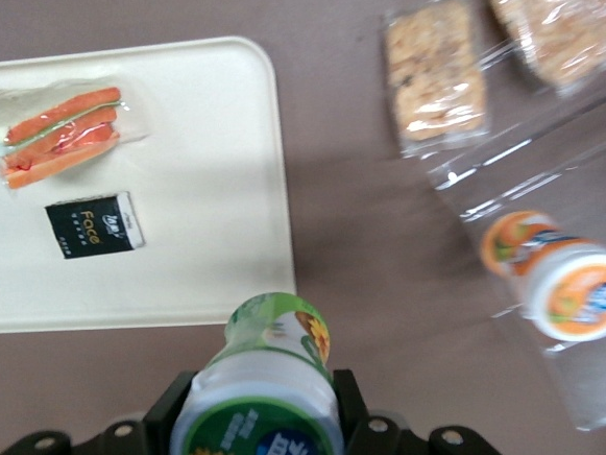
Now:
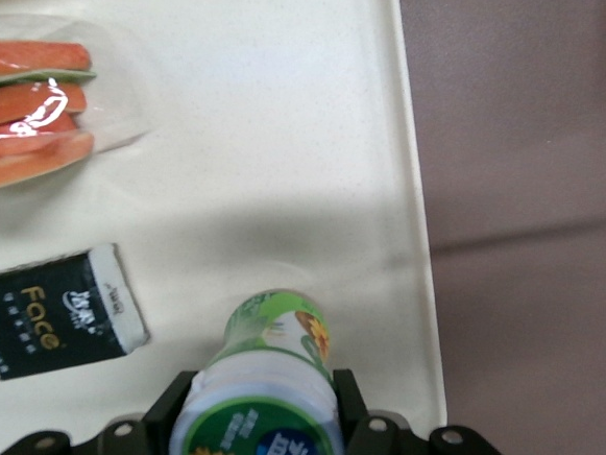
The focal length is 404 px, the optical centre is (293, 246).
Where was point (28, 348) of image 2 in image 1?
[82, 242]
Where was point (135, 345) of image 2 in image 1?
[137, 246]
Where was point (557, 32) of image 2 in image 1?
[354, 109]
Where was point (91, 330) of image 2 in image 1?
[116, 235]
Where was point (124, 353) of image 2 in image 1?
[132, 248]
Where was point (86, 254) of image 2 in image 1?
[115, 196]
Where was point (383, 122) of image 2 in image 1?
[269, 143]
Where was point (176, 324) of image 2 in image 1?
[159, 237]
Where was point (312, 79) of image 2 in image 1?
[235, 118]
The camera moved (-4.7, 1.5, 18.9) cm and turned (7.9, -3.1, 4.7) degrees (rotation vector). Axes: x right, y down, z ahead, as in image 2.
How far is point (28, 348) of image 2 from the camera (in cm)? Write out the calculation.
Same point in image 1: (82, 242)
Lens distortion: small
Without the rotation = (82, 242) rotated by (-7.9, 3.1, -4.7) degrees = (110, 314)
Shift in x = 110 - 28 = 82 px
Pixels from centre = 110 - 293 = -183 px
Depth = (focal length * move right - pixels from centre * move ahead) / shift = (404 * (-4.7) - (-183) * 18.9) / 82 = (-1898.8 - (-3458.7)) / 82 = 1559.9 / 82 = 19.0 cm
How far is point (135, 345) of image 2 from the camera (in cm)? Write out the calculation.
Same point in image 1: (137, 246)
Lens distortion: small
Without the rotation = (137, 246) rotated by (-7.9, 3.1, -4.7) degrees = (163, 313)
Shift in y = 313 - 345 = -32 px
Pixels from centre = 313 - 246 = 67 px
Depth = (focal length * move down - pixels from centre * move ahead) / shift = (404 * 1.5 - 67 * 18.9) / (-32) = (606 - 1266.3) / (-32) = -660.3 / (-32) = 20.6 cm
